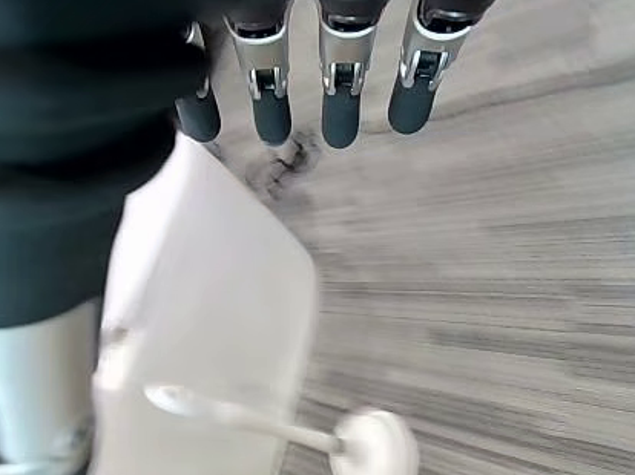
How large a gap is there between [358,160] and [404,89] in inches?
32.90

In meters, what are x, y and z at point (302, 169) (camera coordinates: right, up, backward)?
(-0.033, 0.155, -1.094)

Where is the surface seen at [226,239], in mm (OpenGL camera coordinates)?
(-166, -4, -868)

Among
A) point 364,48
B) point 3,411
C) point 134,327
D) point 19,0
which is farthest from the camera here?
point 134,327

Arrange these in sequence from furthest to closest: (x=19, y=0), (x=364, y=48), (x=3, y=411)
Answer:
(x=364, y=48)
(x=3, y=411)
(x=19, y=0)

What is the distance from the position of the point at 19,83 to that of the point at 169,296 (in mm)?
734

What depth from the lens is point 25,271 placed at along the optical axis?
0.063m

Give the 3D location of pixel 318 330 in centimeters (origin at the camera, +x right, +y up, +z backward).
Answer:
(0.1, -16.9, -87.2)

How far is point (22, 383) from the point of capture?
7.3cm

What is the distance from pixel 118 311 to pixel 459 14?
0.654 meters

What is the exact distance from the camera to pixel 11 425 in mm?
76

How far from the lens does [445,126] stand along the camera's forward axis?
0.878 m

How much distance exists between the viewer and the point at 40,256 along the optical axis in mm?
62

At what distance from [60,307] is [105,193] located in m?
0.021

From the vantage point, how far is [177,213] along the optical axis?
2.569 feet

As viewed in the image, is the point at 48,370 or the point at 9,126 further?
the point at 48,370

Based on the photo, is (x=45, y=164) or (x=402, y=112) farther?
(x=402, y=112)

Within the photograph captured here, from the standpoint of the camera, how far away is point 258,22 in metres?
0.123

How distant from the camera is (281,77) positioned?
0.513 feet

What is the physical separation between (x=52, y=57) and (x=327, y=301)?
85.0cm

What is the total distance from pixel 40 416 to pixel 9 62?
0.059m

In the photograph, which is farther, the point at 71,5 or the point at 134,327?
the point at 134,327

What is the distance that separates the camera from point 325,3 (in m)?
0.126
